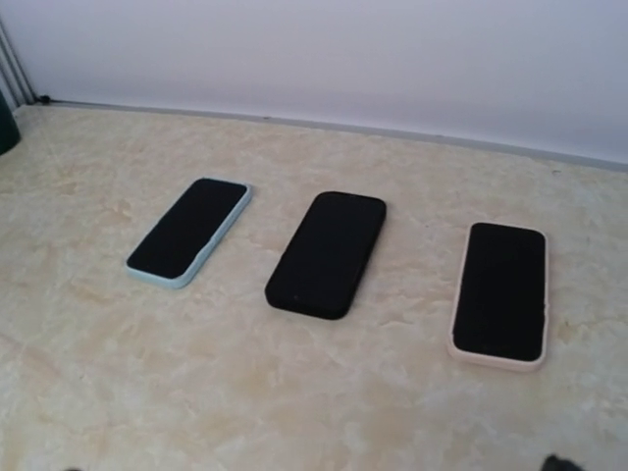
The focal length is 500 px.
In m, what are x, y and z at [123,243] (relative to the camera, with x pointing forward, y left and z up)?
(0.520, 0.200, -0.009)

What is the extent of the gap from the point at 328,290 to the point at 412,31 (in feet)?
1.03

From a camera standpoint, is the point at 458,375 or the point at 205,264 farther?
the point at 205,264

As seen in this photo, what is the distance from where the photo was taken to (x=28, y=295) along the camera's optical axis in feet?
1.57

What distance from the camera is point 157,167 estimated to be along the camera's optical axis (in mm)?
621

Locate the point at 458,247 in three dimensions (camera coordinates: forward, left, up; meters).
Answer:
(0.456, -0.139, -0.011)

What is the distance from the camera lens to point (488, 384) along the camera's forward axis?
35.2cm

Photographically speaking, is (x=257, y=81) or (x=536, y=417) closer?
(x=536, y=417)

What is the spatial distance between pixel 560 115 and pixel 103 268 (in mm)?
532

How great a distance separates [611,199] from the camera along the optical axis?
47.5 cm

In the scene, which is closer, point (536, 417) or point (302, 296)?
point (536, 417)

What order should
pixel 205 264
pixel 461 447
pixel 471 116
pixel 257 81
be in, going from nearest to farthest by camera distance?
pixel 461 447
pixel 205 264
pixel 471 116
pixel 257 81

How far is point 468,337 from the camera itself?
1.219 ft

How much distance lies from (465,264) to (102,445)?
0.33 m

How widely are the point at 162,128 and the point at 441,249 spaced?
0.45 metres

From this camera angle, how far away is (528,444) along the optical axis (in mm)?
312

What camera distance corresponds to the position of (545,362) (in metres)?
0.36

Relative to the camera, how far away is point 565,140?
21.57 inches

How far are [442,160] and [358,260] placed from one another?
0.19 meters

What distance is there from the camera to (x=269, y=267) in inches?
18.40

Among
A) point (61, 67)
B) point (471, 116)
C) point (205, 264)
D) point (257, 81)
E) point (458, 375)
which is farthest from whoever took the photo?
point (61, 67)

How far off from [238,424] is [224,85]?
49.6 centimetres

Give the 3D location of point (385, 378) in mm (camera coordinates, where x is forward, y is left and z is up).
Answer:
(368, -57, -107)
